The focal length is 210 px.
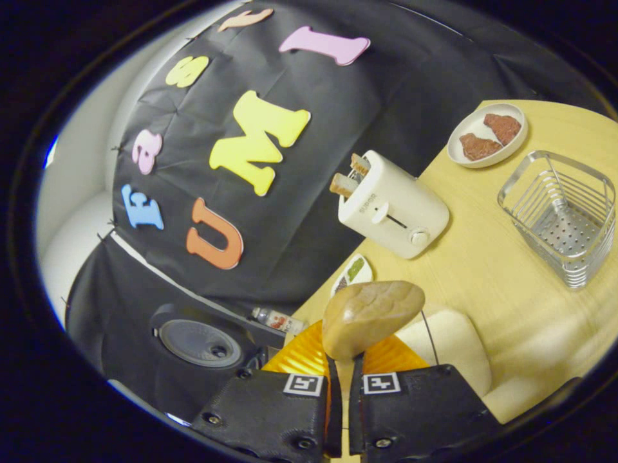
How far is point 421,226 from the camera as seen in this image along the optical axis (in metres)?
0.285

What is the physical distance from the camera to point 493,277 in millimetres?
168

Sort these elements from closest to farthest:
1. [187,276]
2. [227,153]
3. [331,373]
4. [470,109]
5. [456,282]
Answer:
1. [331,373]
2. [456,282]
3. [470,109]
4. [227,153]
5. [187,276]

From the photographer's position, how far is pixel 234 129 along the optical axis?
63.0cm

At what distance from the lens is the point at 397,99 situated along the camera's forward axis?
0.441 meters

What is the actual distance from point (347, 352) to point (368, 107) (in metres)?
0.635

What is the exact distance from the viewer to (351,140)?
0.550m

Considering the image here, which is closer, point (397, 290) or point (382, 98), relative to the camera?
point (397, 290)

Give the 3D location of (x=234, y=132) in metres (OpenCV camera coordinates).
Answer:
(-0.286, -0.404, 0.636)

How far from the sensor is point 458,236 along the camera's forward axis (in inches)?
10.42

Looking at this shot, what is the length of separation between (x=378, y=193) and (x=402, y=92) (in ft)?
1.495

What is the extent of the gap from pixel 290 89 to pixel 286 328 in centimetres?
85.5

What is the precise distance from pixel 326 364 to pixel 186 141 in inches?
37.24

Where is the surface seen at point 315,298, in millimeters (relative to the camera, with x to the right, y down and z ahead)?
(19, 275, 720)

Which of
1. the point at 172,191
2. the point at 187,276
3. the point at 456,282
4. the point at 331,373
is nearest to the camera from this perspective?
the point at 331,373

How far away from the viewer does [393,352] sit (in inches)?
3.26

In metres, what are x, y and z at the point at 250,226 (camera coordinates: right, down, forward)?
(-0.230, -0.022, 0.781)

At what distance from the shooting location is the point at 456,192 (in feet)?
1.036

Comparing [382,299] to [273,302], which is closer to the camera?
[382,299]

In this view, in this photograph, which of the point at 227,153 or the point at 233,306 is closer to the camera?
the point at 227,153

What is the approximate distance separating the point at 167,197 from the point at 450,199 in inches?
41.12

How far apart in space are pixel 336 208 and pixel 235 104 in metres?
0.576

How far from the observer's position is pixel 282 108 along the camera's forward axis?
0.553 metres
